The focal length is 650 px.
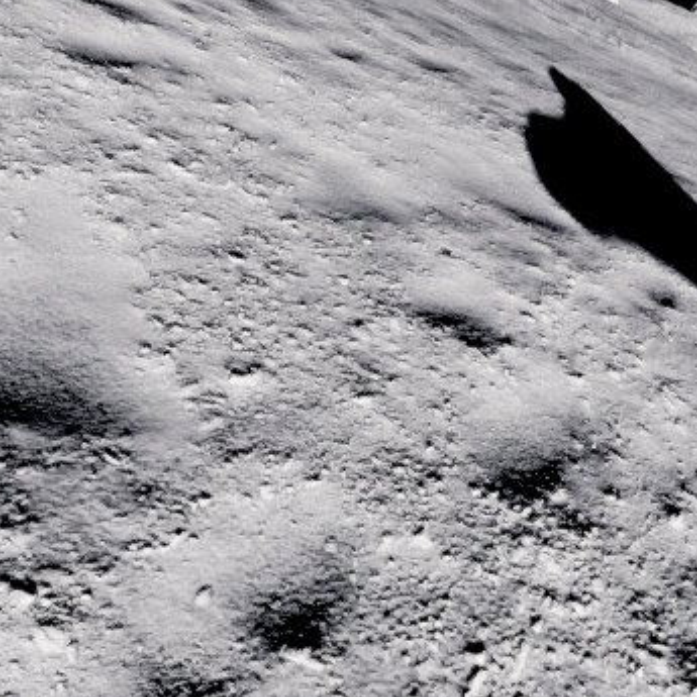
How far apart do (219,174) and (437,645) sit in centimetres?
298

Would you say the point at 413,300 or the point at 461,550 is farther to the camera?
the point at 413,300

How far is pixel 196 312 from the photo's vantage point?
10.8ft

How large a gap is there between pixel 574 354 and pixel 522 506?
141cm

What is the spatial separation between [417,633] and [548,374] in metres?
1.89

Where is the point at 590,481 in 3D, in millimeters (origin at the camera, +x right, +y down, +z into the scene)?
(1280, 678, 3408)

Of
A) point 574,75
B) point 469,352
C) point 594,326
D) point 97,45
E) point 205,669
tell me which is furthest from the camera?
point 574,75

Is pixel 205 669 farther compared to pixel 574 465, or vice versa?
pixel 574 465

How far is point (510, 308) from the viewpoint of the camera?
169 inches

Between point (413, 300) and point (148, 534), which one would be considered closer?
point (148, 534)

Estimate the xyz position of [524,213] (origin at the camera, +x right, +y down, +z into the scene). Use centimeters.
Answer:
(156, -120, 544)

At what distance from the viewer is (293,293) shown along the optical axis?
3.63m

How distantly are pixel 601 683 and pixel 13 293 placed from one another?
2899 mm

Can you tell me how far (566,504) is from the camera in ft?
10.6

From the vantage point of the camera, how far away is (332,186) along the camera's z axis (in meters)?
4.59

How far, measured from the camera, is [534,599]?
2819 millimetres

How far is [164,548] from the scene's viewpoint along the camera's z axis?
247 centimetres

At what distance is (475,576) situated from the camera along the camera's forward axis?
2.80 meters

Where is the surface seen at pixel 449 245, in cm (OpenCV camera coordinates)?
(75, -76, 459)

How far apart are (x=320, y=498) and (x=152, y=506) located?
25.3 inches

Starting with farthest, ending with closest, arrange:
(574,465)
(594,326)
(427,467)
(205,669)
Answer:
(594,326) > (574,465) > (427,467) > (205,669)

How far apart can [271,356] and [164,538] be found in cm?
102

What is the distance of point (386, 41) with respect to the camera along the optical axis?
24.8 ft
